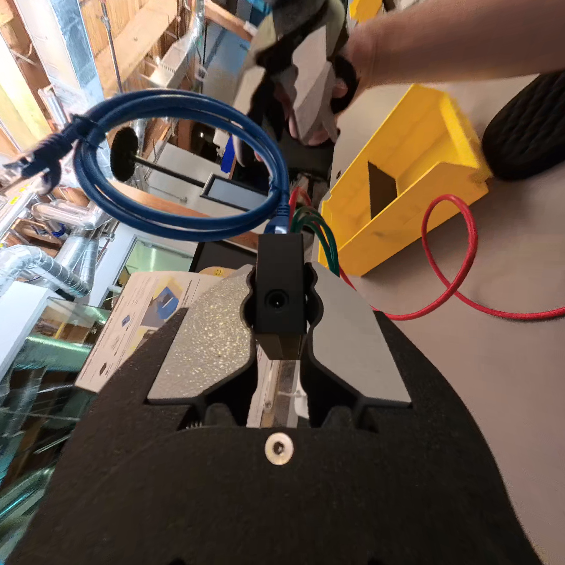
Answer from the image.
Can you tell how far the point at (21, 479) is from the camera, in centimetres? ~377.4cm
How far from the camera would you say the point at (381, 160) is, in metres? ~0.492m
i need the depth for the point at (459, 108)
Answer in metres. ~0.378m
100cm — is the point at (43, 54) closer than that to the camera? nope
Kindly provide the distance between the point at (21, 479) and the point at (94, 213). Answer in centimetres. ~449.3cm
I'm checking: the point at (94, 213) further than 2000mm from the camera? yep
